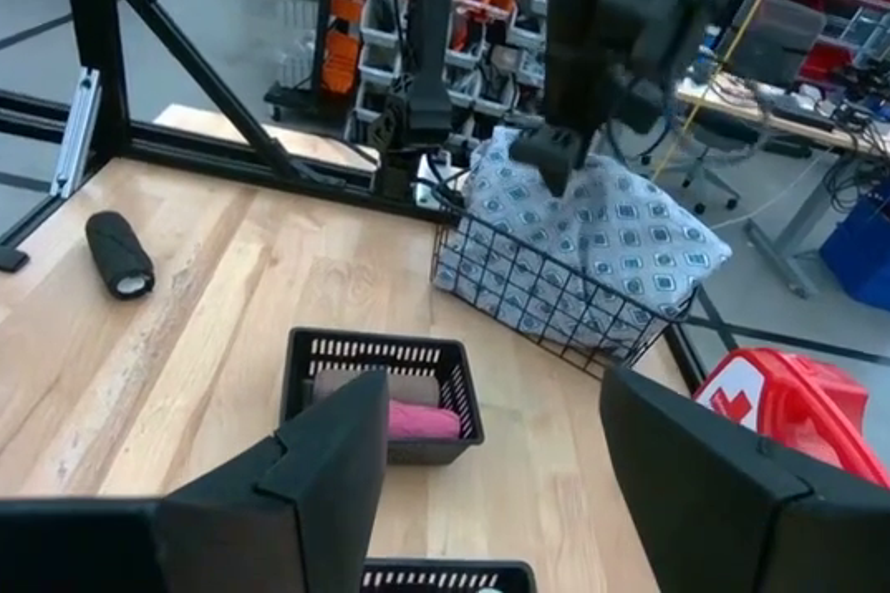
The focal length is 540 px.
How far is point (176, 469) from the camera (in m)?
0.395
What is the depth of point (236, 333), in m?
0.514
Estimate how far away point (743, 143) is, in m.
3.115
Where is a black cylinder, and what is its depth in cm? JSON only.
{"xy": [120, 259], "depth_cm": 50.4}
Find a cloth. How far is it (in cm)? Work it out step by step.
Location: (607, 259)
Edges: (467, 211), (693, 288)
Span in the image = sqrt((693 - 467)^2 + (288 - 211)^2) = 239 px
Physical span ≈ 23.7 cm
Distance = focal length * physical span / span in the image = 540 * 23.7 / 239 = 53.5 cm
